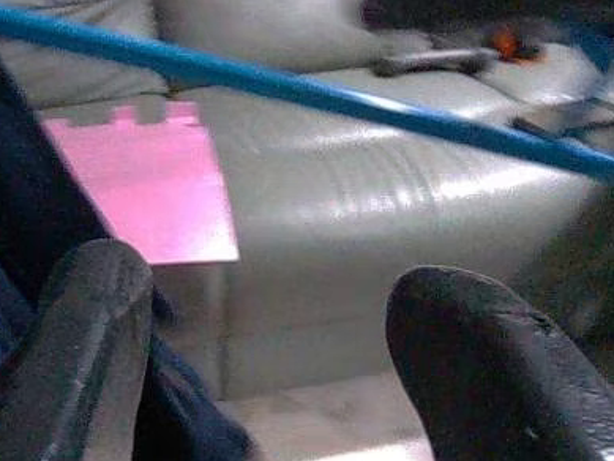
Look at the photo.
Range to the spot at pixel (505, 218)?
A. 7.61 m
B. 3.75 m
C. 1.85 m
D. 0.91 m
Answer:
D
How far is the spot at pixel (220, 311) from where the picture was taken?
A. 1.57 m
B. 0.80 m
Answer:
B
Roughly how far is the spot at pixel (38, 406) from the spot at pixel (220, 311) in the actual scene?
A. 1.45 m
B. 0.75 m
Answer:
B
How far from the camera would you say the spot at pixel (198, 112) is?
A. 1.04 m
B. 2.01 m
C. 3.88 m
D. 0.53 m
Answer:
A
So how far away from us is the spot at pixel (580, 411) in this picture?
A. 0.11 m
B. 0.19 m
C. 0.06 m
Answer:
C
Compute the depth of the spot at pixel (554, 393) in camera coordinates.
A. 0.07 m
B. 0.11 m
Answer:
A
